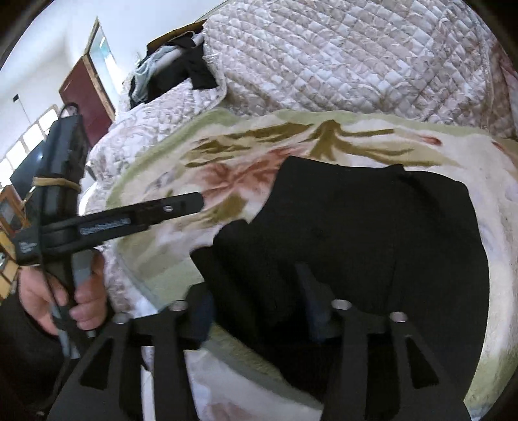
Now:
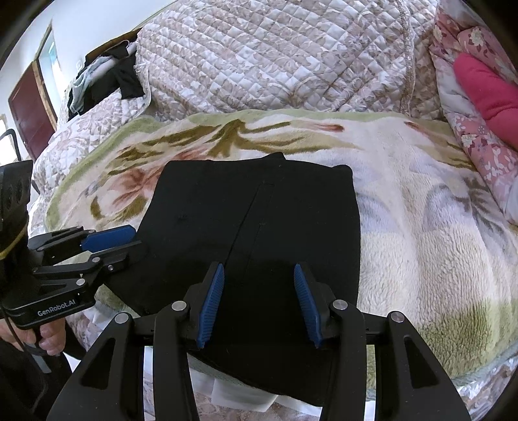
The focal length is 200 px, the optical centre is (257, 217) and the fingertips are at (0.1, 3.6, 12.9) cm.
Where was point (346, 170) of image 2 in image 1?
[464, 189]
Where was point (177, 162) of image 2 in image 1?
[302, 160]
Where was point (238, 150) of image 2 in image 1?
[342, 154]
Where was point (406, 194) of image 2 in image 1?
[505, 222]
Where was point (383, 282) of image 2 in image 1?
[496, 312]
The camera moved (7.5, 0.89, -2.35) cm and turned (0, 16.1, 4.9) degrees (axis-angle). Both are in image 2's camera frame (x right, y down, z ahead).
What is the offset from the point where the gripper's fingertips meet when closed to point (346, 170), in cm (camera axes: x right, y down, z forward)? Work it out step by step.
Same point in image 1: (464, 189)
Lens distortion: too large to triangulate
Estimated depth ≈ 17.7 cm
Right of the camera ≈ 8.7 cm
Down from the camera ≈ -4.6 cm
From the fingertips = (right, down, depth) - fingertips = (8.7, -4.6, 17.7) - (0.1, 3.6, 12.9) = (8.6, -8.2, 4.8) cm
Between the fingers? no
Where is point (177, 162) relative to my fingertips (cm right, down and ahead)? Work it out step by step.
Same point in image 1: (302, 160)
Lens distortion: too large to triangulate
Estimated depth ≈ 21.7 cm
Right of the camera ≈ -9.5 cm
Down from the camera ≈ -6.6 cm
From the fingertips = (right, down, depth) - fingertips = (-9.5, -6.6, 21.7) - (0.1, 3.6, 12.9) = (-9.6, -10.2, 8.8) cm
Between the fingers? no
